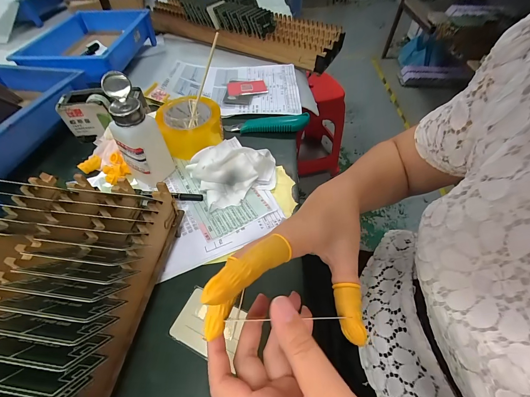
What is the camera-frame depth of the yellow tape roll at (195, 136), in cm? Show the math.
Edges: (155, 120), (221, 120)
Actual span across the line of sight ≈ 11.6 cm
Span in pixels = 221 − 155 = 66 px
Focal length ≈ 250 px
Depth = focal length × actual span ÷ span in pixels = 250 × 11.6 ÷ 66 = 43.9 cm
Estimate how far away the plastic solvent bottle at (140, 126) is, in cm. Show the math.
Edges: (106, 73), (160, 181)
Actual span across the line of sight ≈ 17.2 cm
Span in pixels = √((160 − 106)² + (181 − 73)²) = 121 px
Depth = focal length × actual span ÷ span in pixels = 250 × 17.2 ÷ 121 = 35.5 cm
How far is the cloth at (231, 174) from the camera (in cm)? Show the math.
Edges: (200, 189), (272, 155)
Actual span across the line of sight ≈ 12.0 cm
Span in pixels = √((272 − 200)² + (189 − 155)²) = 80 px
Depth = focal length × actual span ÷ span in pixels = 250 × 12.0 ÷ 80 = 37.5 cm
